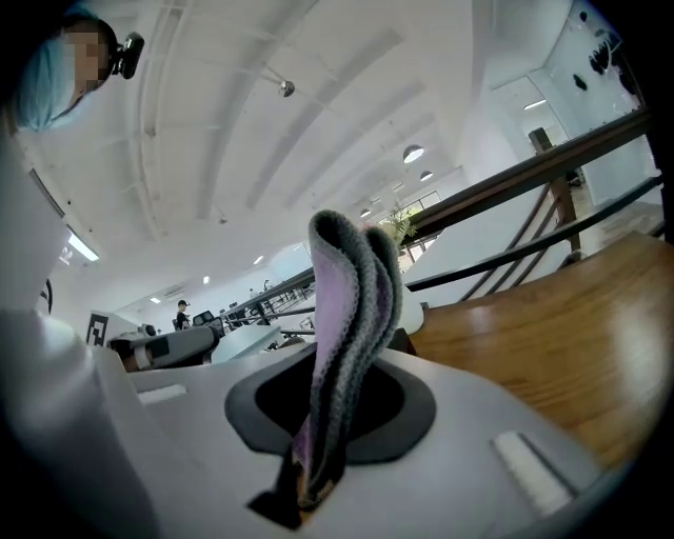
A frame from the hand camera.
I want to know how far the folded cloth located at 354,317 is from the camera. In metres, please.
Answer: 0.07
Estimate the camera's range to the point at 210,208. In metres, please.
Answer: 3.71
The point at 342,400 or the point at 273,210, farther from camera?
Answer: point at 273,210
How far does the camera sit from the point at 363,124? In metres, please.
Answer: 3.31
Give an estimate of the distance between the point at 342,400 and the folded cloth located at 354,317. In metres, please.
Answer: 0.05
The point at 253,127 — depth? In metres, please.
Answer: 2.28
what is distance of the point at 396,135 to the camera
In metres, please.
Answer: 3.85
